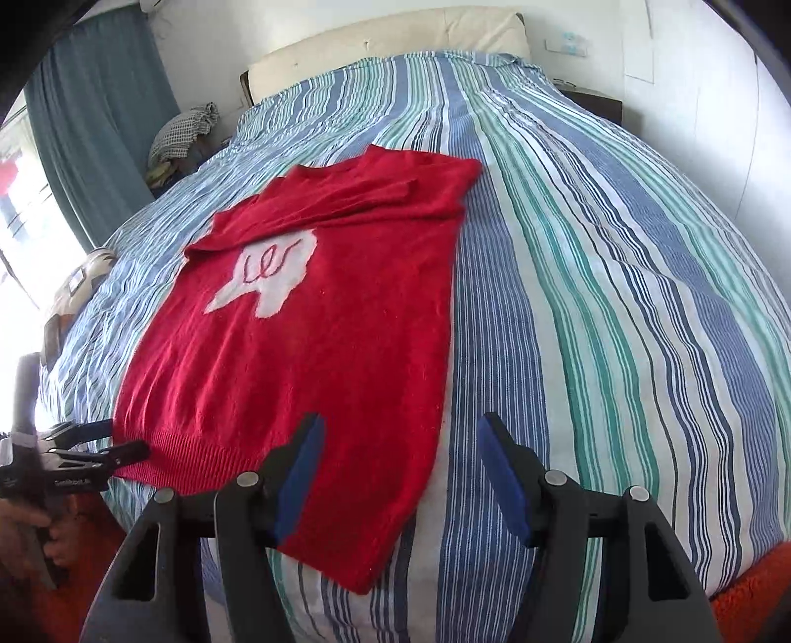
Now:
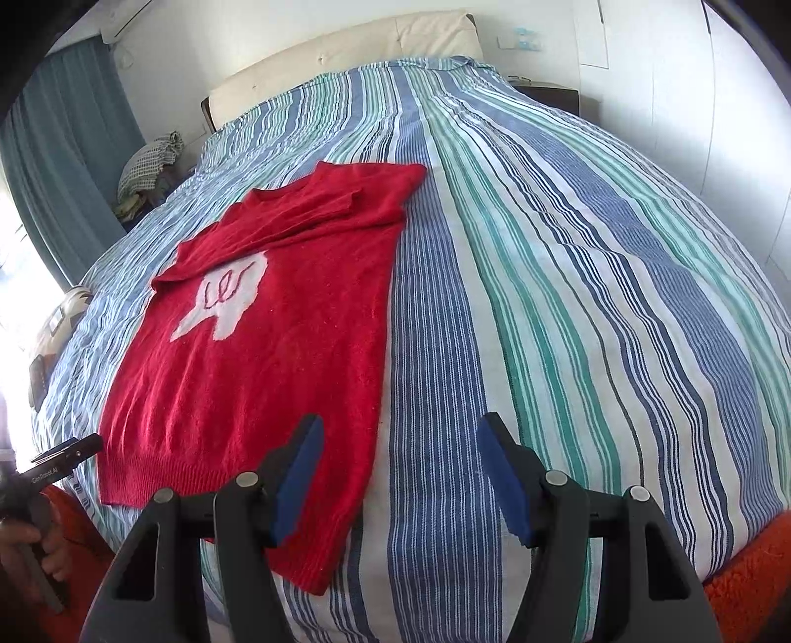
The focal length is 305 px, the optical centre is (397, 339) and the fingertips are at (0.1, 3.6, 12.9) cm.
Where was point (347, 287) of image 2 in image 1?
[406, 277]
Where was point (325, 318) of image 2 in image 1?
[383, 306]
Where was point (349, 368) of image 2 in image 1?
[409, 363]
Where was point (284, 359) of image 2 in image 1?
[337, 345]
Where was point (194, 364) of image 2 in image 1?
[232, 340]
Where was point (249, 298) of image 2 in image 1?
[296, 277]
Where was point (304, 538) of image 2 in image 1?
[351, 535]
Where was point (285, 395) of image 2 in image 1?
[337, 384]
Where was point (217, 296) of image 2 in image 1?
[258, 270]
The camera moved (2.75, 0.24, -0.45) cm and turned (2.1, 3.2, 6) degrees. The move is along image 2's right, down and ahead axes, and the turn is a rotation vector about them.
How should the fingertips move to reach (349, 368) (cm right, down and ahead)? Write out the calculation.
In image 1: (409, 363)
Lens distortion: small
Corrected for the turn = (409, 363) rotated by (-2.1, -3.2, -6) degrees = (395, 374)
Shift in x = 395 - 349 = 46 px
Pixels from centre = 395 - 397 = -2 px
Depth = (focal length * move right - pixels from centre * move ahead) / shift = (305 * 2.75 - (-2) * (-0.45)) / 46 = (838.75 - 0.9) / 46 = 837.85 / 46 = 18.2 cm
Right of the camera = (x - centre x) * depth / focal length = (349 - 397) * 18.2 / 305 = -2.9 cm
Down from the camera = (y - centre y) * depth / focal length = (368 - 339) * 18.2 / 305 = 1.7 cm
From the fingertips = (right, down, depth) - fingertips = (-2.9, 1.7, 18.2) - (0.1, 3.6, 12.9) = (-3.0, -1.9, 5.3) cm
If I closed now, would that point be between the fingertips? no
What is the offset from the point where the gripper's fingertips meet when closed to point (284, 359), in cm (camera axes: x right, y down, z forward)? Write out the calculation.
In image 1: (337, 345)
Lens distortion: too large to triangulate
Estimated depth ≈ 18.7 cm
Right of the camera ≈ -7.3 cm
Down from the camera ≈ 1.3 cm
From the fingertips = (right, down, depth) - fingertips = (-7.3, 1.3, 18.7) - (0.1, 3.6, 12.9) = (-7.4, -2.3, 5.8) cm
If I closed now, would that point be between the fingertips? no
